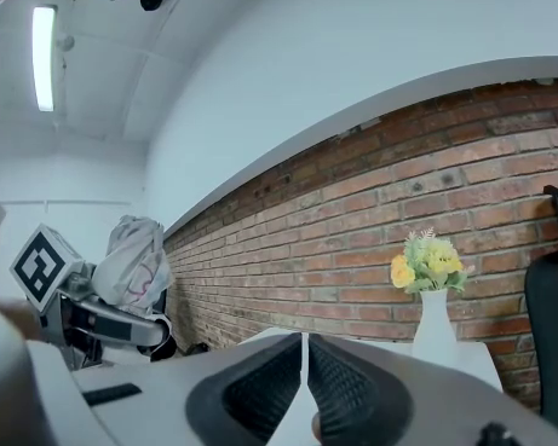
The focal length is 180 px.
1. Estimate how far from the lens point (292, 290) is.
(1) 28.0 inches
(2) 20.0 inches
(1) 28.0 inches
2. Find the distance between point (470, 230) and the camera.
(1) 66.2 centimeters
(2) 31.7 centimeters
(2) 31.7 centimeters
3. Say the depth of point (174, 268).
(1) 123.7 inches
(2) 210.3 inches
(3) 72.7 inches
(3) 72.7 inches
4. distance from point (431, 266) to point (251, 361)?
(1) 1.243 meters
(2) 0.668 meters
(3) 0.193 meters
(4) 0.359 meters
(4) 0.359 meters
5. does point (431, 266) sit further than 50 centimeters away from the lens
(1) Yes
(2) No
(2) No
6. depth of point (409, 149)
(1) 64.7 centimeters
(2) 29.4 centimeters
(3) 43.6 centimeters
(3) 43.6 centimeters
